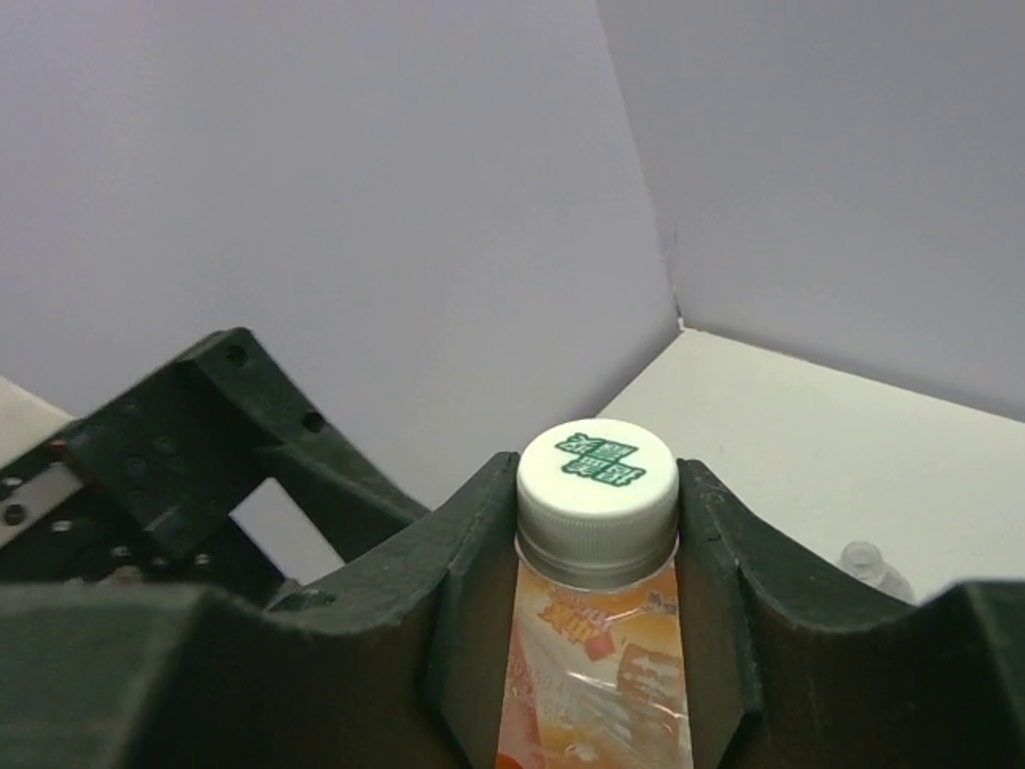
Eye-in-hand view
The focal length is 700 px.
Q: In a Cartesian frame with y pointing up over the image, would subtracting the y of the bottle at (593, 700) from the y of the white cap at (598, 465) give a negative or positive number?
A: positive
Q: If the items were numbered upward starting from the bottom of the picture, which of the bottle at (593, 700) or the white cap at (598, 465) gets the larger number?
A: the white cap
